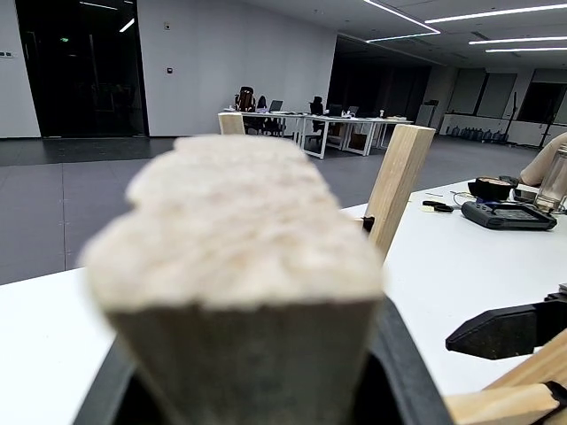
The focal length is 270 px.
Which is nearest the camera out of pixel 286,331 and pixel 508,205? -> Of pixel 286,331 and pixel 508,205, nearest the camera position is pixel 286,331.
What is the range offset of pixel 22,351 behind pixel 210,384? No need to be exact. -> Seen from the camera, pixel 22,351 lies further off than pixel 210,384 by about 23 cm.
Pixel 210,384 is how far from pixel 508,205? No need to be exact. -> In the real scene, pixel 508,205 and pixel 210,384 are separated by 97 cm, point to point.
distance from camera to pixel 545,407? No need to be exact. -> Looking through the camera, pixel 545,407 is about 13 cm away.
Need depth of pixel 332,377 from the camera. No need to be exact. -> Along the camera's viewing axis, pixel 332,377 is 5 cm out.
